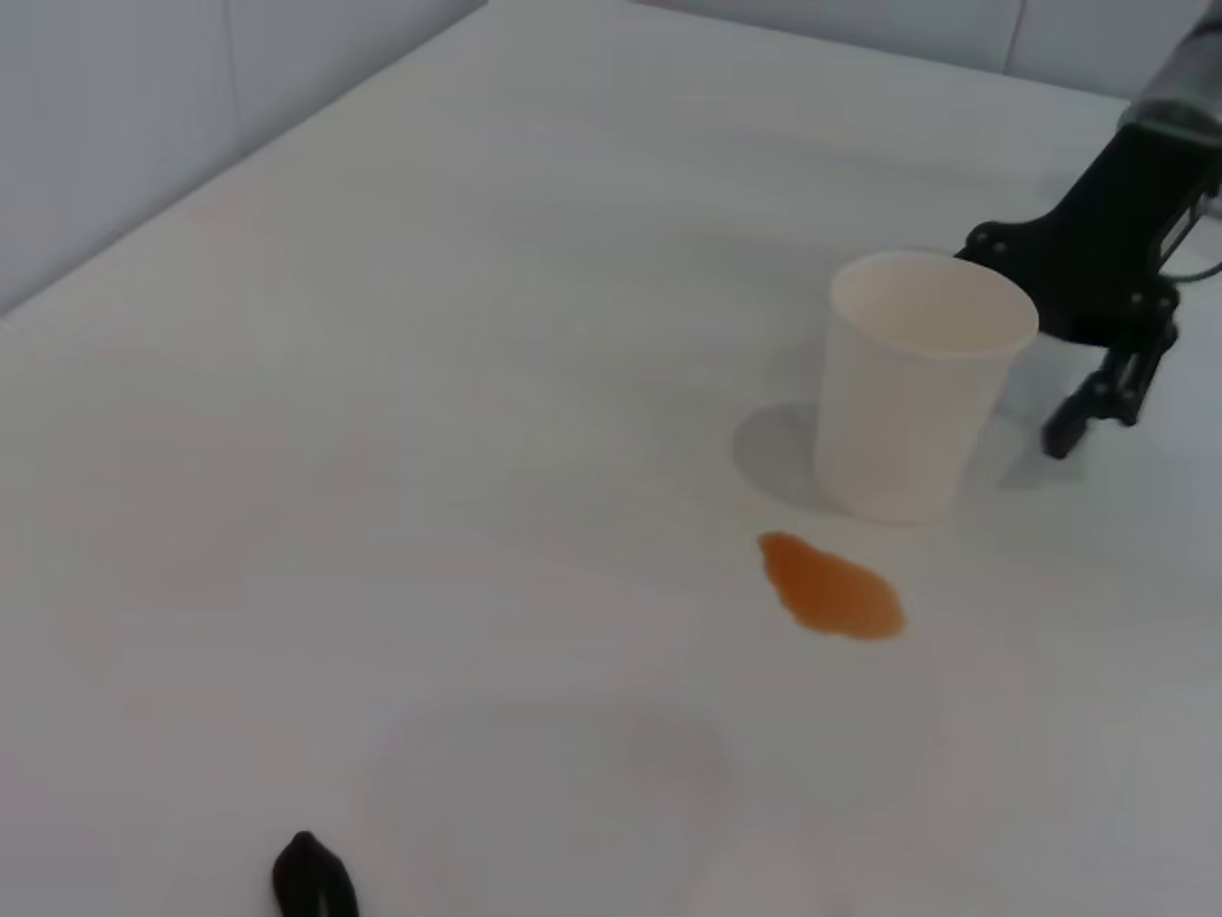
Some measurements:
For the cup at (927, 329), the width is 0.059 meters.
